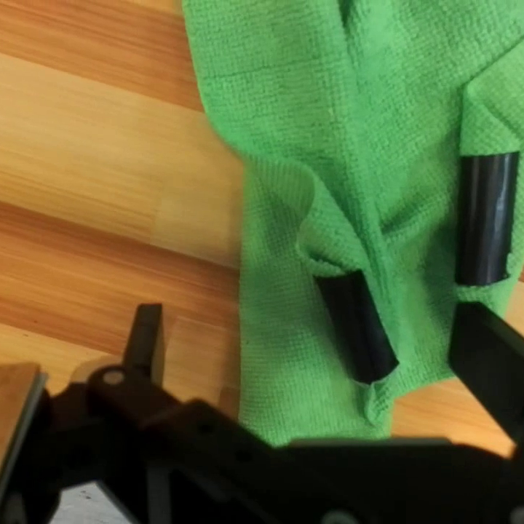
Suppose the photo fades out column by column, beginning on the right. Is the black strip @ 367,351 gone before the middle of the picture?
yes
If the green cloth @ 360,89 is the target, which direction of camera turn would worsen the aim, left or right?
left
